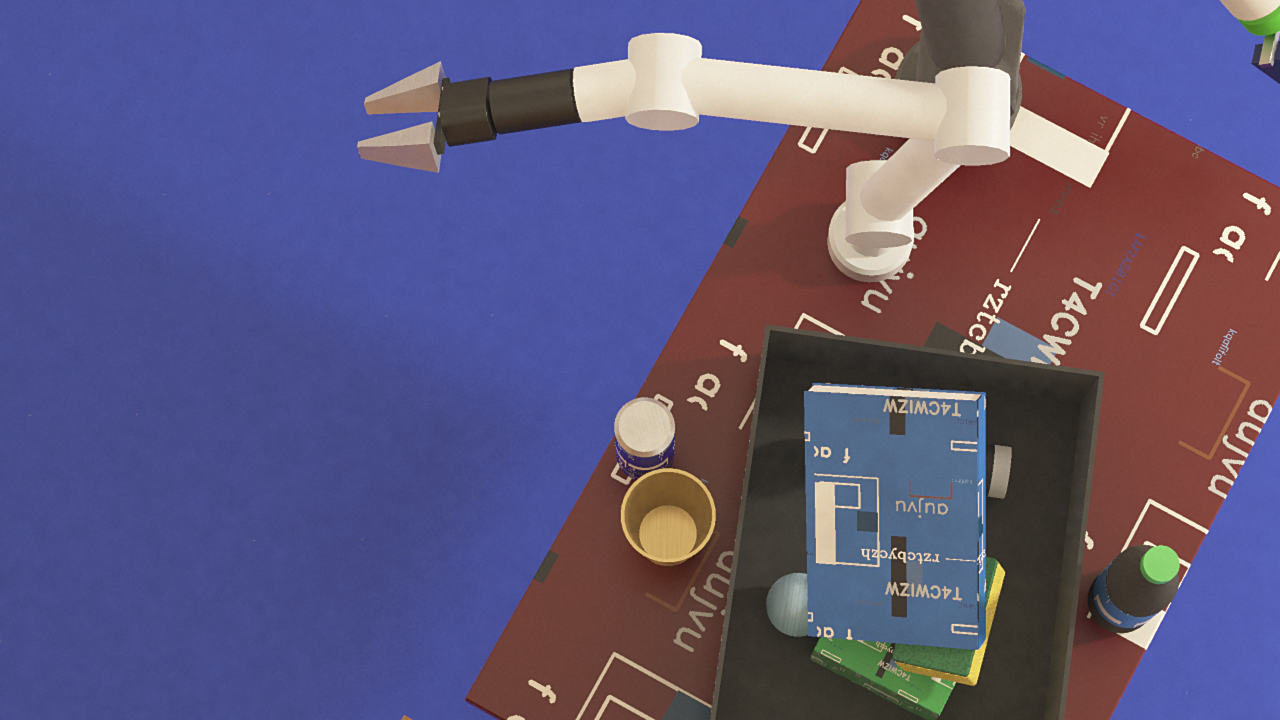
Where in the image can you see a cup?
[668, 516]

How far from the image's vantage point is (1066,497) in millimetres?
2784

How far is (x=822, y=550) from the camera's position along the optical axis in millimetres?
2644

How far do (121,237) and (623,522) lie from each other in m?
1.050

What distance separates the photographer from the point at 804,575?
2730mm

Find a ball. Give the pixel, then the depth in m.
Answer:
(789,604), 2.710 m

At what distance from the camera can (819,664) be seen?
9.031 feet

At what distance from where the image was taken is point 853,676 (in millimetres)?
2714

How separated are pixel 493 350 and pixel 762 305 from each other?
2.314 feet

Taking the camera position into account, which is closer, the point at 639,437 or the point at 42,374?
the point at 639,437

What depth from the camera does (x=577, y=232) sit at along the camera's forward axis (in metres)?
3.501

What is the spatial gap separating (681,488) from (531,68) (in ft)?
3.110

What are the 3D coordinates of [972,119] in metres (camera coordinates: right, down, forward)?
(0.261, -0.189, 2.403)

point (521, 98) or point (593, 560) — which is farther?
point (593, 560)

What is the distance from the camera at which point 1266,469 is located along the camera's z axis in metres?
3.439

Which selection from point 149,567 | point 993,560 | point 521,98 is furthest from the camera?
point 149,567

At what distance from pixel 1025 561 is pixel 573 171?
37.21 inches

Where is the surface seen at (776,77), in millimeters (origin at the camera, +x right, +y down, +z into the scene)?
(109, -226, 2448)

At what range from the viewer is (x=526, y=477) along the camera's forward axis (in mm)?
3443
